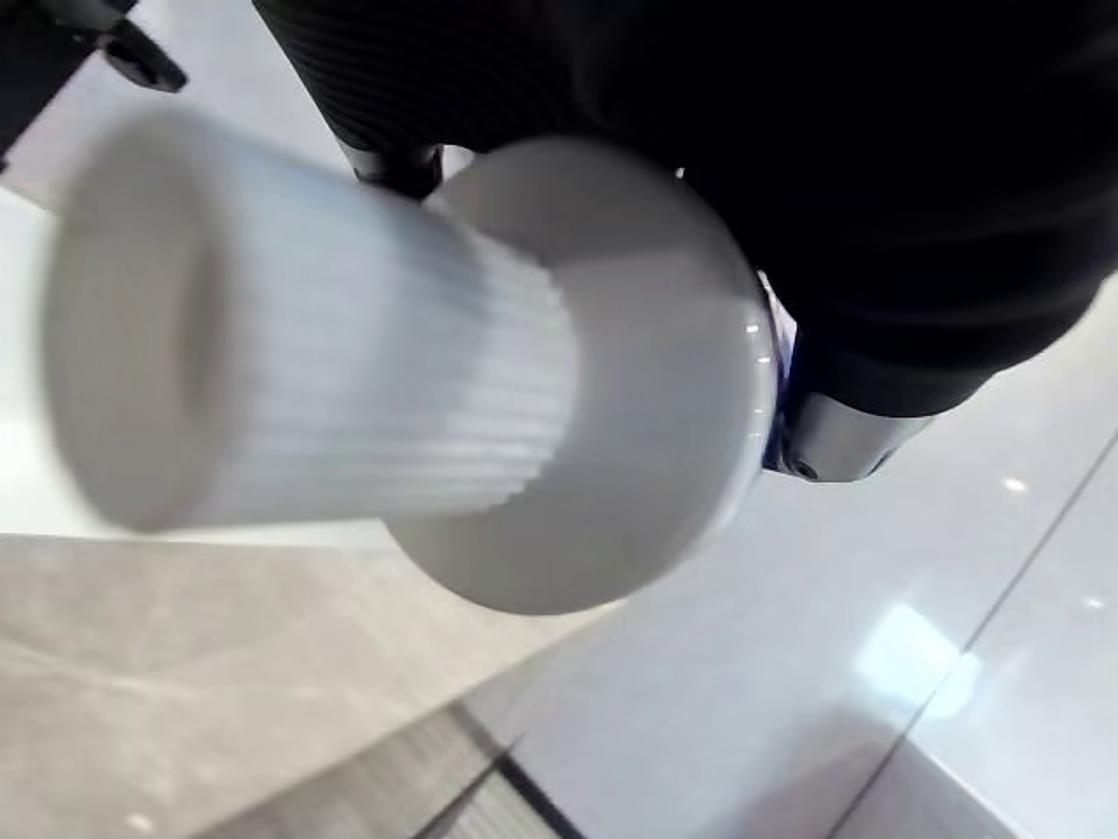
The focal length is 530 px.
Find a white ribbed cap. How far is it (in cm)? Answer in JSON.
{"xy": [317, 350], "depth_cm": 4.8}
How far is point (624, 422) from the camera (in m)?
0.068
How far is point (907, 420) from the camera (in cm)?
7.7
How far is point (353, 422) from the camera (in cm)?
5.4
